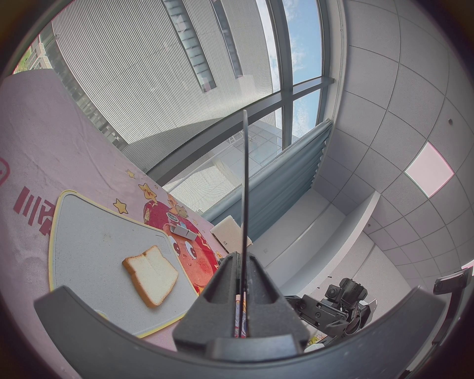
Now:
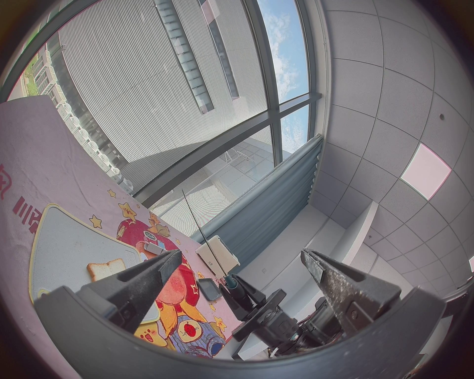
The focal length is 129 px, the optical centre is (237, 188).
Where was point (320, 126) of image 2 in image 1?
[330, 111]
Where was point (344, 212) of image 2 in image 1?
[346, 198]
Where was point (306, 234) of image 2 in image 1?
[307, 217]
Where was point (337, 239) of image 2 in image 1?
[337, 225]
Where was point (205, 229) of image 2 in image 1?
[214, 209]
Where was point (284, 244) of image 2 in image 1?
[286, 226]
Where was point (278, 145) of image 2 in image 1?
[288, 129]
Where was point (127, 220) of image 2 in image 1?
[149, 202]
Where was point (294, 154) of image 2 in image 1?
[302, 138]
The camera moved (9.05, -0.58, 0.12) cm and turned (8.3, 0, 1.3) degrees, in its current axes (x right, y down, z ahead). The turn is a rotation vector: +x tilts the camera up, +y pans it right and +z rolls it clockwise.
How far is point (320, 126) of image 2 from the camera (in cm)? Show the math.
In image 1: (330, 111)
Lens distortion: too large to triangulate
Depth ~ 156.3 cm
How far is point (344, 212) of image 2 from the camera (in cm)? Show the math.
In image 1: (346, 198)
Lens distortion: too large to triangulate
Depth ~ 211.1 cm
